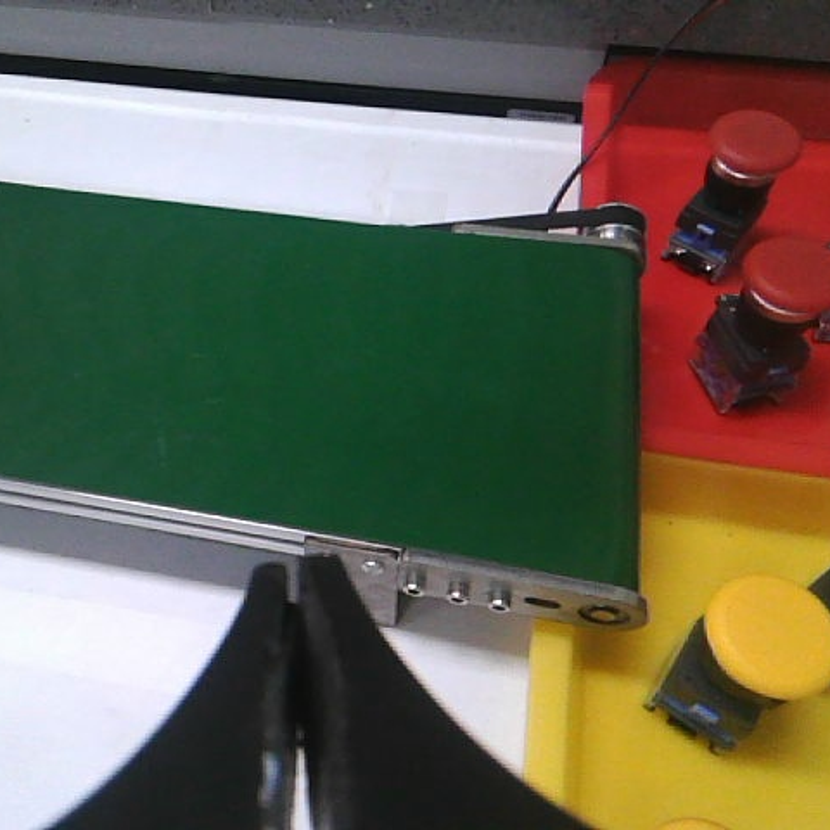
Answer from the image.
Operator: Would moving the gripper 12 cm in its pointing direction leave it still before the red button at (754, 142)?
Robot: Yes
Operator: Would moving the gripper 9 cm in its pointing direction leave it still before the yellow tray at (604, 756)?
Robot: Yes
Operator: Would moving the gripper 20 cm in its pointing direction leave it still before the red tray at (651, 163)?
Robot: Yes
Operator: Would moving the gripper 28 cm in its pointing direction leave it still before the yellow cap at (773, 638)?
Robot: No
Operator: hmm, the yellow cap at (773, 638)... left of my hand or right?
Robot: Easy: right.
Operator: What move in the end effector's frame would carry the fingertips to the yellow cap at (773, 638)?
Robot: It's 14.0 cm to the right, 8.6 cm down and 11.7 cm forward in the gripper's frame.
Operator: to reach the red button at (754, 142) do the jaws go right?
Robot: Yes
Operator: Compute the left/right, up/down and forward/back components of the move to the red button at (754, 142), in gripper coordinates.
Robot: The TCP reaches the red button at (754, 142) after a tool-frame translation of 19.5 cm to the right, 4.3 cm up and 28.9 cm forward.
